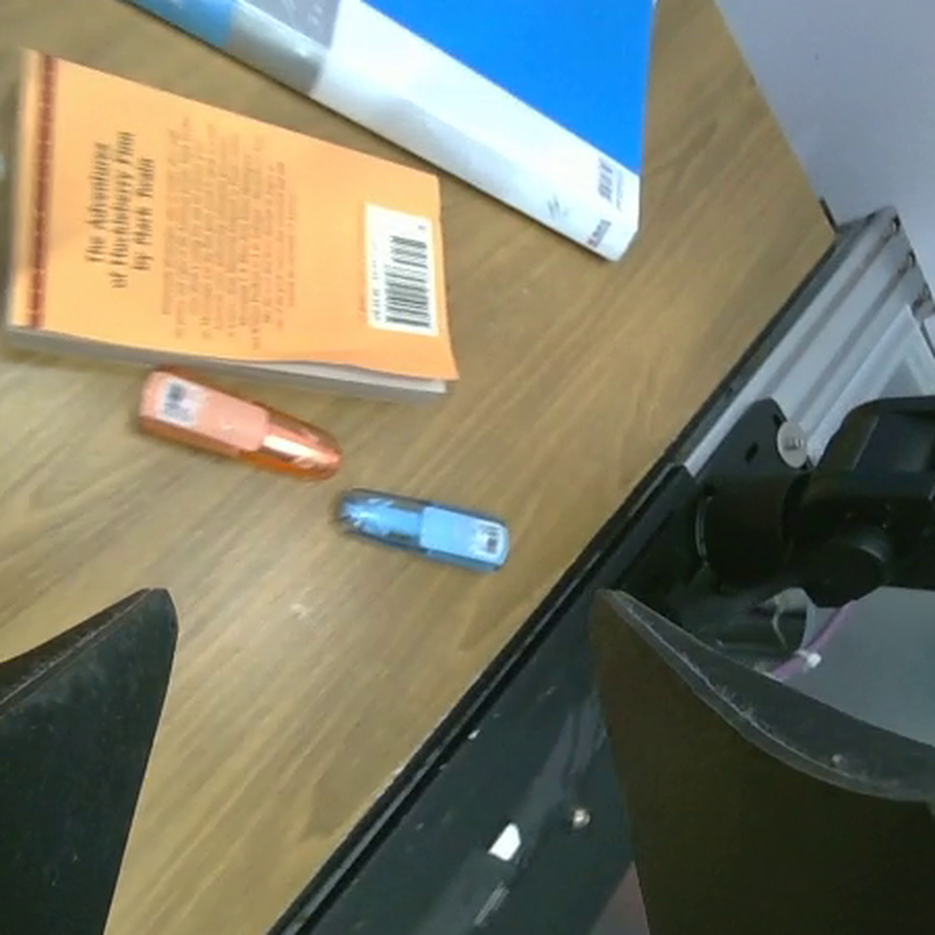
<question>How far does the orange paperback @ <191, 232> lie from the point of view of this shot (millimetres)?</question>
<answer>I'd say 310 mm.</answer>
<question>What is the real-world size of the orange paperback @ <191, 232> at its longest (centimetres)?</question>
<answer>It's 17.4 cm long.</answer>
